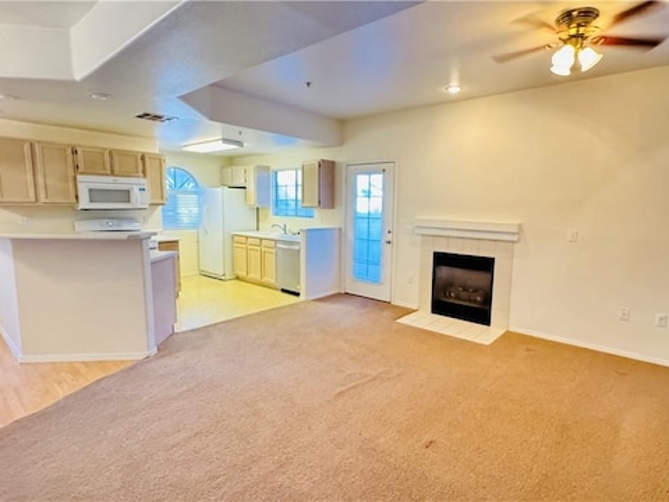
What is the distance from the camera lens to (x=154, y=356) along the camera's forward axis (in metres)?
3.59

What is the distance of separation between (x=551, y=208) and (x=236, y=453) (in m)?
3.57

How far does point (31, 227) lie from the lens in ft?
16.1

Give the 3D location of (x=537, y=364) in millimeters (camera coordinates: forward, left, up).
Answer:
(3232, -1849, -1033)

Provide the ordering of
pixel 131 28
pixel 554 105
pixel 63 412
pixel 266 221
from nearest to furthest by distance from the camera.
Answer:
pixel 131 28 < pixel 63 412 < pixel 554 105 < pixel 266 221

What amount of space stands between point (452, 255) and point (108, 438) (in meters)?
3.66

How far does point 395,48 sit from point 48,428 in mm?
3501

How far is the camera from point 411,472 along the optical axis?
200 cm

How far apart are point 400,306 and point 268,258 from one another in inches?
92.6

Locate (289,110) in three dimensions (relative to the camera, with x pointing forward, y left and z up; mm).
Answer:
(4798, 539, 1754)

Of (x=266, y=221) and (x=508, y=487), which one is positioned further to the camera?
(x=266, y=221)

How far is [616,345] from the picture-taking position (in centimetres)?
339

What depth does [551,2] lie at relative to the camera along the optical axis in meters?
2.10

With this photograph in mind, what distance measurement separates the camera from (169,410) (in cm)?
269

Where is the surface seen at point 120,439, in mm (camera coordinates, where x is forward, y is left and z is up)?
(2386, 1253, -1124)

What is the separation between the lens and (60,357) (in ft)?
11.6

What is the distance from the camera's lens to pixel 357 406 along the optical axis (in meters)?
2.66

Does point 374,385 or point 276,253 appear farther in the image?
point 276,253

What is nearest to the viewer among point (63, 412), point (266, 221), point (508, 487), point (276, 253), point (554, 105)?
point (508, 487)

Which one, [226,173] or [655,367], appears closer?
[655,367]

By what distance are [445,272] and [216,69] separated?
3.33 meters

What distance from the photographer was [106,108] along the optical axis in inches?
154

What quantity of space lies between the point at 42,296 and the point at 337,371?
257cm
